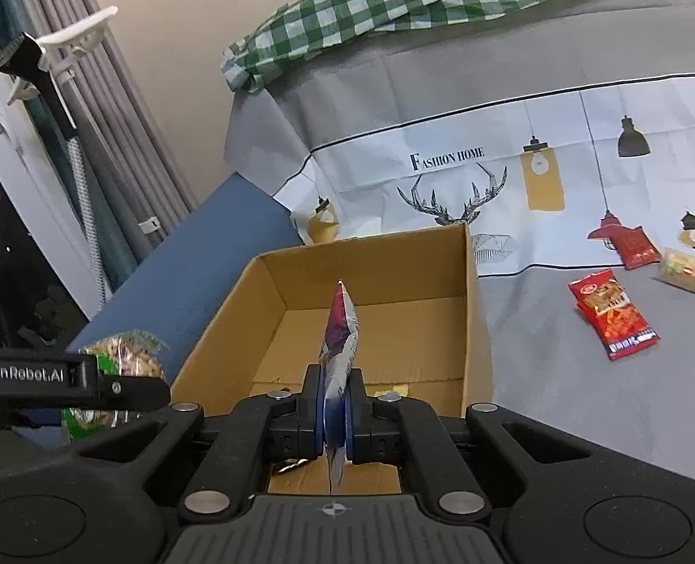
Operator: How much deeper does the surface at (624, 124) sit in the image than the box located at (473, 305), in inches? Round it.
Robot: 7
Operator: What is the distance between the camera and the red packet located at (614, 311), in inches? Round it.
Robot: 17
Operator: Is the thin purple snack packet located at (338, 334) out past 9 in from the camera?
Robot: No.
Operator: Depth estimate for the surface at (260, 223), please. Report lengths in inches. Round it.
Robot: 26
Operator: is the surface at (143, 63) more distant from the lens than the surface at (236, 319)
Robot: Yes.
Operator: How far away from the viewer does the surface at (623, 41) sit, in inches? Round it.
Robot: 20
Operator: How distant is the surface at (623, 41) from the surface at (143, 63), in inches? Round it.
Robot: 43
